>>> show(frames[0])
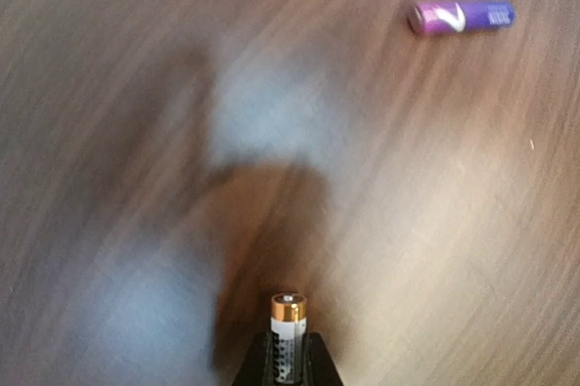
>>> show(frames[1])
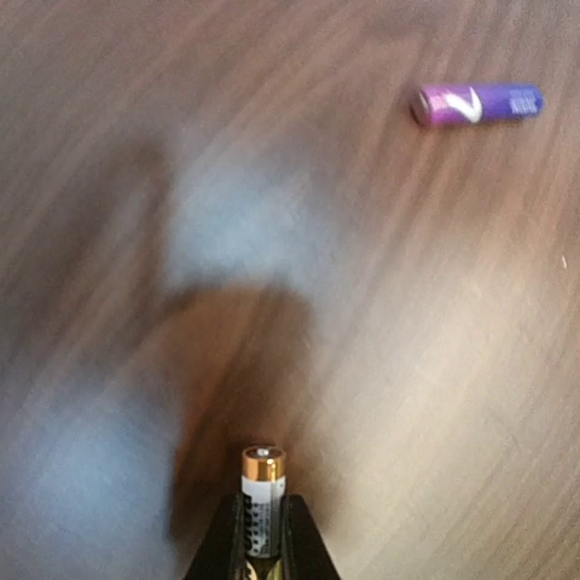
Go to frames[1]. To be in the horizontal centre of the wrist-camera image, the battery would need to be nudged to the left.
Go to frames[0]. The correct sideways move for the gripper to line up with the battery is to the right.
